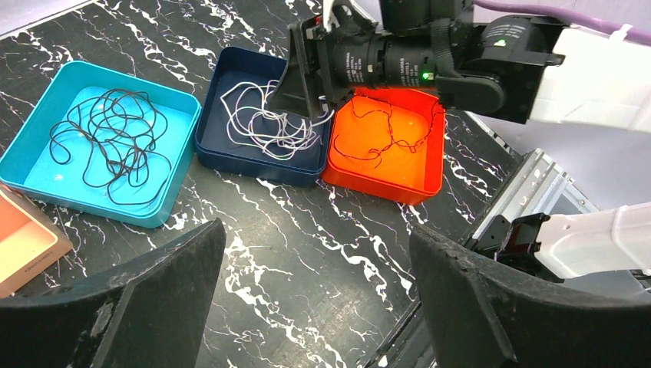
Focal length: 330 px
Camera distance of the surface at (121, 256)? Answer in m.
0.423 metres.
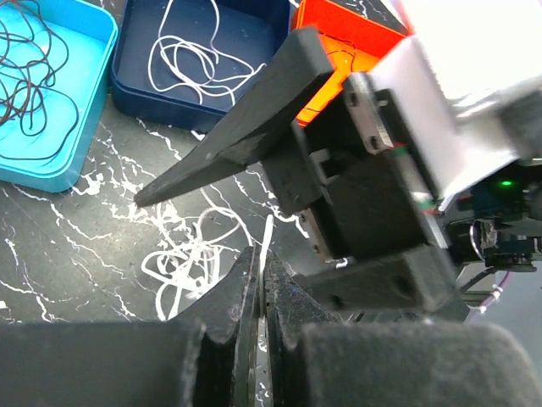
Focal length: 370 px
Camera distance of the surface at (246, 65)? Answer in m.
0.475 metres.
